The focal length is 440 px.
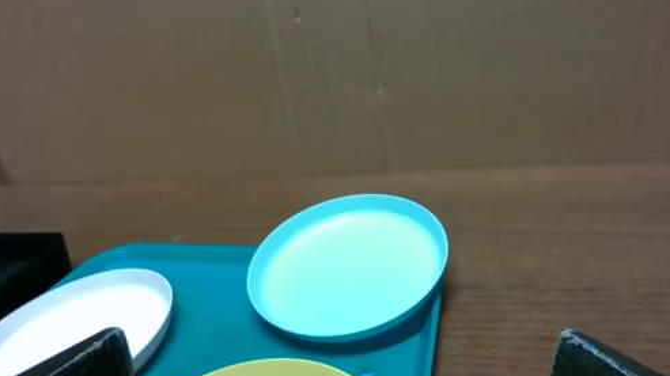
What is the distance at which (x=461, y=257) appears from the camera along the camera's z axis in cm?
42.8

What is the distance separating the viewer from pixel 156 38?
2.236 ft

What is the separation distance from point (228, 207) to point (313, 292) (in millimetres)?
277

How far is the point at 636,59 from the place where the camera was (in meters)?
0.497

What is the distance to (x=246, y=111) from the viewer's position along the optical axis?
687 millimetres

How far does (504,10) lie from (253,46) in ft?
1.113

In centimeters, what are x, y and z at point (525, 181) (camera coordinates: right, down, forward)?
(23.8, -0.8, 54.7)

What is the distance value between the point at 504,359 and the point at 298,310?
0.560 feet

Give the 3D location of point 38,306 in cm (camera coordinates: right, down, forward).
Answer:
(-29.7, 11.8, 43.9)

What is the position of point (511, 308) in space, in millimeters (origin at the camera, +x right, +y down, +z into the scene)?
(143, 98, 353)

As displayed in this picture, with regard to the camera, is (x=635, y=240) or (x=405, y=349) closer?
(x=405, y=349)

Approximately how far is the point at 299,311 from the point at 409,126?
33.2cm

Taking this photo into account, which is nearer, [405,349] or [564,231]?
[405,349]

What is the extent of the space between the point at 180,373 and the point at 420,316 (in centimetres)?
19.7

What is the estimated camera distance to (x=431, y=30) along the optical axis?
55.5 cm

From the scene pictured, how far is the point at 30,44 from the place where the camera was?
2.507 feet

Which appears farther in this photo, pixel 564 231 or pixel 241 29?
pixel 241 29

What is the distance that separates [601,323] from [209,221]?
46.6cm

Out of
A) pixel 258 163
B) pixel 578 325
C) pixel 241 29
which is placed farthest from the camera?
pixel 258 163

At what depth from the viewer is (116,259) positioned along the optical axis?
527mm

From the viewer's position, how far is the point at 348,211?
18.64 inches

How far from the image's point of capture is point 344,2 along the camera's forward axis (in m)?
0.572

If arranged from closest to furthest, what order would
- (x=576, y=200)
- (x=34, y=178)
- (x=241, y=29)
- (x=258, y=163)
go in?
(x=576, y=200) < (x=241, y=29) < (x=258, y=163) < (x=34, y=178)
